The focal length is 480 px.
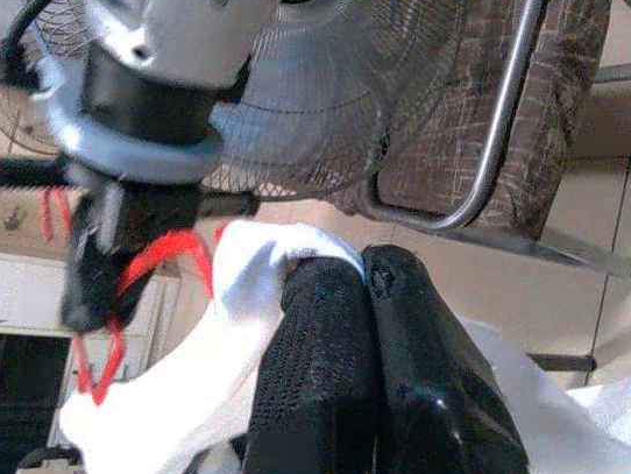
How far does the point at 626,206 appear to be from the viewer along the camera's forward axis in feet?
2.675

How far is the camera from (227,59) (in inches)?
6.87

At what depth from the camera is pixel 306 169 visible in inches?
20.98

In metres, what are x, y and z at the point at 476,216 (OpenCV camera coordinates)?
(0.197, -0.026, 0.573)

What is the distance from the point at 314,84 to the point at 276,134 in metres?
0.067

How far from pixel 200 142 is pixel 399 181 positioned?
0.515 metres

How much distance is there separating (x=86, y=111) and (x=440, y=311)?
159 mm

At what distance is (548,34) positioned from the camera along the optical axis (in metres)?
0.564

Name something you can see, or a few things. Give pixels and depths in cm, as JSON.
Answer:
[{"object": "chair", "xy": [491, 111], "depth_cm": 60.2}]

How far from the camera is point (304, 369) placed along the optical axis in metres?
0.061

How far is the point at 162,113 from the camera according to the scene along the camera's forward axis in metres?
0.177

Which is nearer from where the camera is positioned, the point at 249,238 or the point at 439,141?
the point at 249,238

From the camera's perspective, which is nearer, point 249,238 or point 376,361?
point 376,361

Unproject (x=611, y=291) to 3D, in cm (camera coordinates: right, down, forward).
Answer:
(51.9, 9.6, 81.5)

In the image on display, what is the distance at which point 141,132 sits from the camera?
17.8 cm

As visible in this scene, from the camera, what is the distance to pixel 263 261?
9.9 cm

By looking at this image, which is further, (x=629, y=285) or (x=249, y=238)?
(x=629, y=285)

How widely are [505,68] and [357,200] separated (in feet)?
0.933
